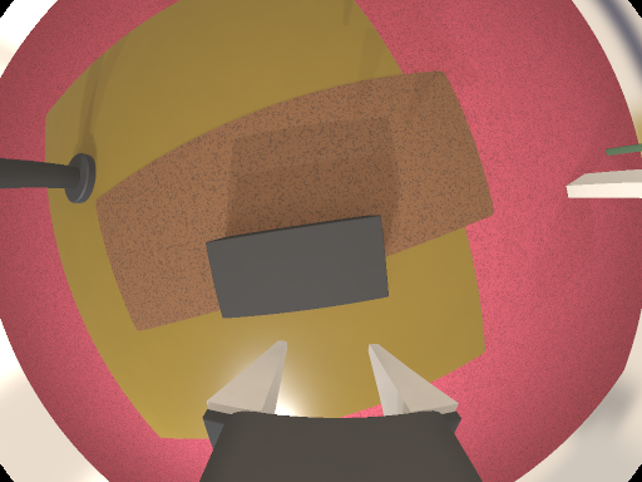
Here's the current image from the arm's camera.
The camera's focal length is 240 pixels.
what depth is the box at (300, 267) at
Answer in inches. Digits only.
9.5
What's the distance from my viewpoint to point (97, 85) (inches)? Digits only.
10.2
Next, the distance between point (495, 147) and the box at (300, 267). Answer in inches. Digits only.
49.1
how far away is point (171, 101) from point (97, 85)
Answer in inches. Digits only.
9.3
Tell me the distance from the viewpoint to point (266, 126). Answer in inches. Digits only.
11.2
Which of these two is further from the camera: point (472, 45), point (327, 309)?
point (472, 45)
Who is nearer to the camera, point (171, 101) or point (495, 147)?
point (171, 101)
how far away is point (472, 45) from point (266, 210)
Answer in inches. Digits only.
60.1
